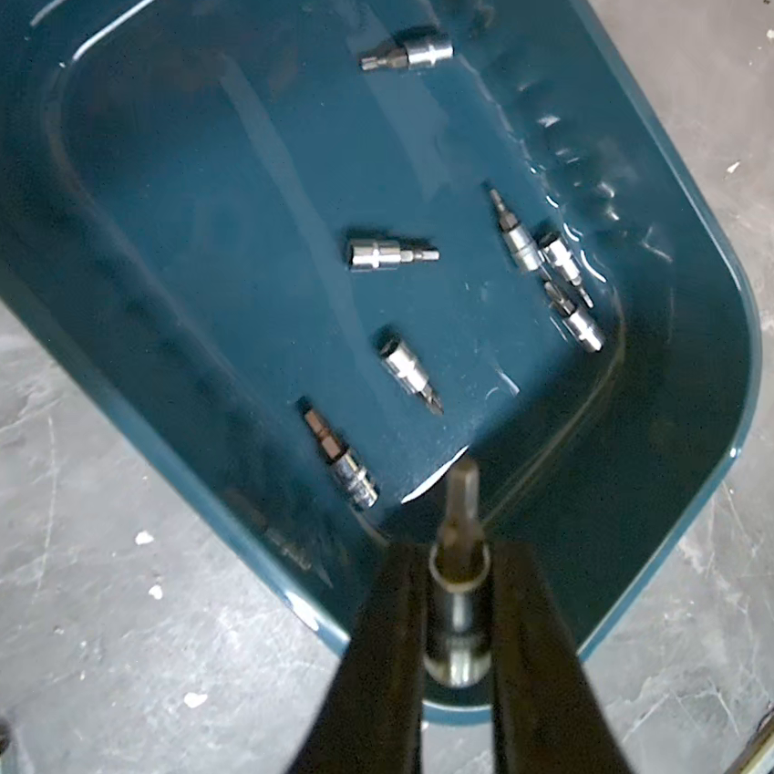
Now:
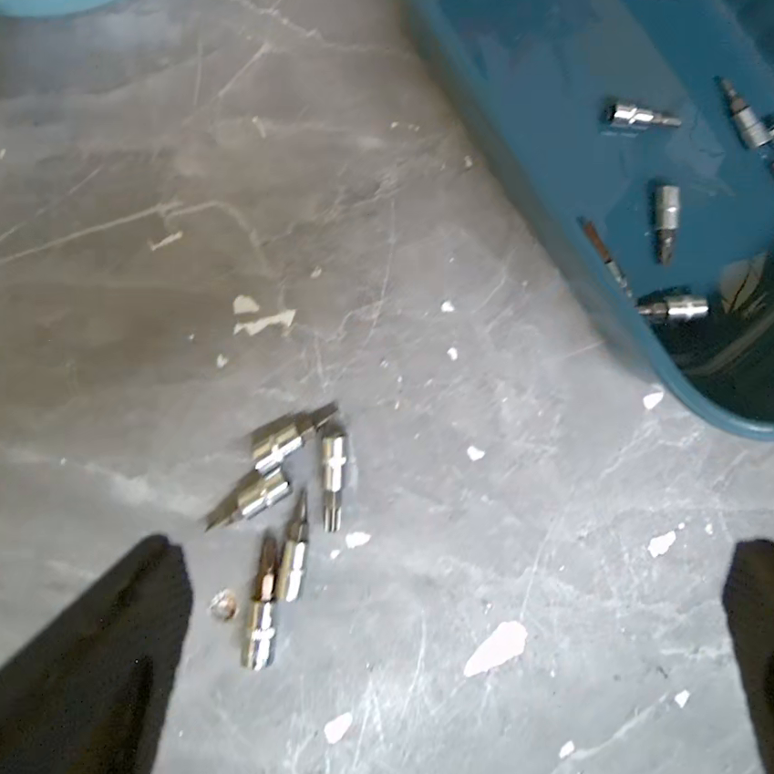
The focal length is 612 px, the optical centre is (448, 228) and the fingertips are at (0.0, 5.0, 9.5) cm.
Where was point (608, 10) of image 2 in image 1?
[344, 110]
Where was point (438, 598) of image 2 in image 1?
out of view
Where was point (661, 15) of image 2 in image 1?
[415, 108]
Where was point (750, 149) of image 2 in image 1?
[522, 273]
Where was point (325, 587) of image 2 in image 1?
out of view
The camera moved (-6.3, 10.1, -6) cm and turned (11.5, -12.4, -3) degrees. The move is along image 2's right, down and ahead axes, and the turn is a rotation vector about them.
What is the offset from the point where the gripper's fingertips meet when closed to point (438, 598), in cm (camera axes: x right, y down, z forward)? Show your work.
Match in image 1: out of view, so can't triangulate
Estimated depth ≈ 23.6 cm
Right of the camera ≈ -0.4 cm
Down from the camera ≈ 13.4 cm
Offset = (right, down, depth) - fingertips = (-0.4, 13.4, 23.6) - (0.0, 5.0, 9.5) = (-0.4, 8.4, 14.1) cm
Between the fingers? no
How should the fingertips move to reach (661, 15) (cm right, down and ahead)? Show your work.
Match in image 1: (415, 108)
Lens distortion: small
Corrected for the turn = (415, 108) rotated by (-11.5, 12.4, 3) degrees = (551, 234)
Parallax in y = 234 - 15 = 219 px
Pixels from centre = 234 - 228 = 6 px
Depth = (focal length × move down - pixels from centre × move ahead) / parallax = (612 × 10.1 - 6 × (-6)) / 219 = (6181.2 - (-36)) / 219 = 6217.2 / 219 = 28.4 cm
Right of the camera ≈ 9.9 cm
Down from the camera ≈ -9.3 cm
Offset = (right, down, depth) - fingertips = (9.9, -9.3, 28.4) - (0.0, 5.0, 9.5) = (9.9, -14.3, 18.9) cm
Between the fingers? no
